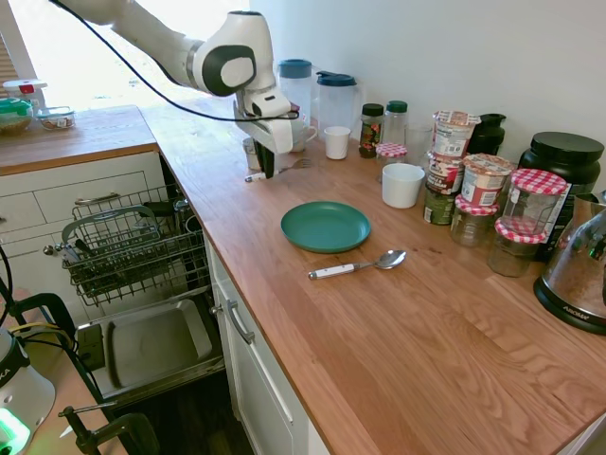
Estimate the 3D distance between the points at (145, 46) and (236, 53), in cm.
16.1
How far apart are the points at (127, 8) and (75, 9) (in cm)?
12.0
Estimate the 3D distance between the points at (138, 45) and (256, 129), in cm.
26.0
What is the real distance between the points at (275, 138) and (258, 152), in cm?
12.7
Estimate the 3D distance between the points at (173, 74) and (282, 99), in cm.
20.6
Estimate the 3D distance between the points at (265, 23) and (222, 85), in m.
0.148
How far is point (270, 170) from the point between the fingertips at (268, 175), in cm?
2.5
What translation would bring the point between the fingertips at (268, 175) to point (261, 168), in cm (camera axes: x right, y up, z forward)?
-1.4, 1.6, -1.4
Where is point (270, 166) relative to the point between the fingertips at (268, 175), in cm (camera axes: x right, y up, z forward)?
0.7, 1.8, -3.0
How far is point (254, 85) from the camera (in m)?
0.706
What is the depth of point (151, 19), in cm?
62.2
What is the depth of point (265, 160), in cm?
82.9
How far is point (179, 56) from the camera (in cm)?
64.8
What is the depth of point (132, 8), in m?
0.584
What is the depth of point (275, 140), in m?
0.724
